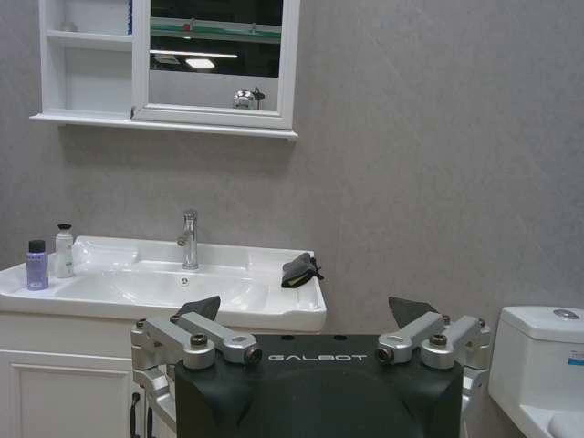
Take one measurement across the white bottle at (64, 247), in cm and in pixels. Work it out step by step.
Actual size: about 14.8 cm
Edges: (64, 224), (64, 277)
Size in the image = 277 - 224 = 53 px
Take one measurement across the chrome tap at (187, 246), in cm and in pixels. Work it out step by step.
Actual size: about 19.1 cm
Edges: (187, 210), (188, 269)
Size in the image = sqrt((188 - 187)^2 + (269 - 210)^2) = 59 px
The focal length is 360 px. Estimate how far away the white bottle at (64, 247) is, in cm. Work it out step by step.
Depth = focal length * actual size / size in the image = 360 * 14.8 / 53 = 100.5 cm
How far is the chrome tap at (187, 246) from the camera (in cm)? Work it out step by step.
Depth = focal length * actual size / size in the image = 360 * 19.1 / 59 = 116.5 cm
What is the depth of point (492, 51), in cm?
109.4
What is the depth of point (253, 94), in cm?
106.4
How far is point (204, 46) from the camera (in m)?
1.035
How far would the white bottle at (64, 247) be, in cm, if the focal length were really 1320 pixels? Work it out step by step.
Depth = focal length * actual size / size in the image = 1320 * 14.8 / 53 = 368.6 cm
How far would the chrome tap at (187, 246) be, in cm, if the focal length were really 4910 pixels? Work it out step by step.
Depth = focal length * actual size / size in the image = 4910 * 19.1 / 59 = 1589.5 cm
